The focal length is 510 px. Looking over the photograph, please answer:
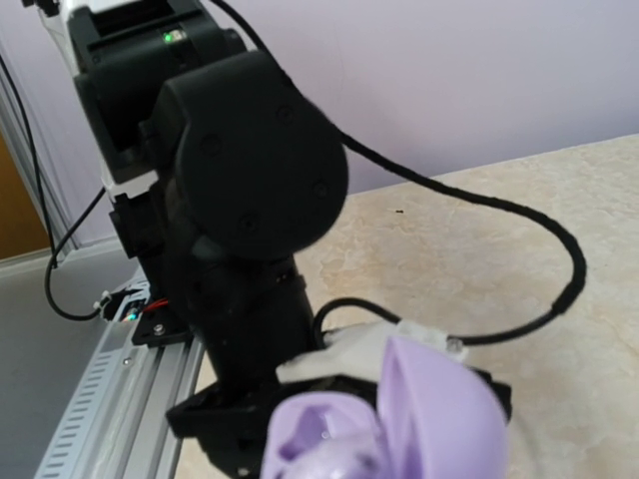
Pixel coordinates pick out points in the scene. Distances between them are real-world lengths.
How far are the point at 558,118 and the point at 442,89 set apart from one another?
0.192m

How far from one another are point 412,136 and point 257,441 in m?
0.597

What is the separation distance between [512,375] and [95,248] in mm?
649

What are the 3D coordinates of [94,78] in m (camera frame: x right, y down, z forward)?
(-0.098, -0.072, 0.211)

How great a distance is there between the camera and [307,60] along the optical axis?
0.679 metres

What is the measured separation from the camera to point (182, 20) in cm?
23.4

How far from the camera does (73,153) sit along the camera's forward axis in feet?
2.403

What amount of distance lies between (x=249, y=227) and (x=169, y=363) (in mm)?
367

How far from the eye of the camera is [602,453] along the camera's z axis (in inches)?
11.15

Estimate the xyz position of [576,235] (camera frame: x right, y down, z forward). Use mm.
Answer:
(275, -5, 500)

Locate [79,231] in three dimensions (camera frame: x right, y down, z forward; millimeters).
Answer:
(-385, -15, 791)

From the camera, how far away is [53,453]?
1.295ft

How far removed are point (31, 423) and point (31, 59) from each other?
1.675ft

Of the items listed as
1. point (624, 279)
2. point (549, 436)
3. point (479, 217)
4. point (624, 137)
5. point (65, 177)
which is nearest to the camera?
point (549, 436)

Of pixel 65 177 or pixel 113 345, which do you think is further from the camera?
pixel 65 177

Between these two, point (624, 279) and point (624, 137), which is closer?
point (624, 279)

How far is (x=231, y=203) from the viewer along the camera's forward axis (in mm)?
153

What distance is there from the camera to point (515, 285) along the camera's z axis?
45.4 cm

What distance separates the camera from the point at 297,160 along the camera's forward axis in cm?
16.1

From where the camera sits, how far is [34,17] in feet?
2.066

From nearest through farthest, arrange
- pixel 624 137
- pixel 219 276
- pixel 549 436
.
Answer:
pixel 219 276 → pixel 549 436 → pixel 624 137

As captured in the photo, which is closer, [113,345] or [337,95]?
[113,345]
